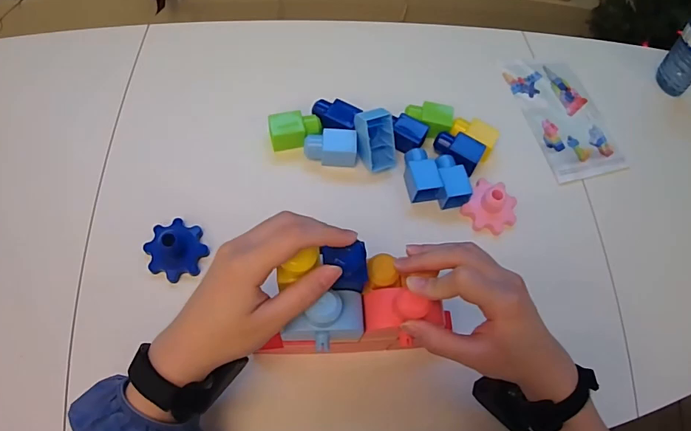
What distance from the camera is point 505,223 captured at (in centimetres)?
49.0

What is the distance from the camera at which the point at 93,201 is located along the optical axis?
1.528 feet

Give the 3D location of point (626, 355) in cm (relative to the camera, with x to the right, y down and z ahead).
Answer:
(32.0, 17.4, 43.5)

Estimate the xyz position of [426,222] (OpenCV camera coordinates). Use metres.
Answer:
(0.091, 0.009, 0.507)

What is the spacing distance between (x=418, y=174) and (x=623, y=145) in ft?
1.09

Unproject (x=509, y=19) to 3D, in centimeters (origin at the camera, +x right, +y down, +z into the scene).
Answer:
(54.7, -62.7, 132.6)

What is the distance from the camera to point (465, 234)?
0.50m

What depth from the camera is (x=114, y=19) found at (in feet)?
3.61

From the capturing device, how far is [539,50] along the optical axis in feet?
2.07

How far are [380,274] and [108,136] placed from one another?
1.252 ft

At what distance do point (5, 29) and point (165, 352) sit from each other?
1371 mm

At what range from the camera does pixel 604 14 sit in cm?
103.3

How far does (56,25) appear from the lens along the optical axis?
3.535 feet

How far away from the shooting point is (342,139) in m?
0.49

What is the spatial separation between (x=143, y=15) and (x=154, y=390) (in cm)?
116.9

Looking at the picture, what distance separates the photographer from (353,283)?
323mm
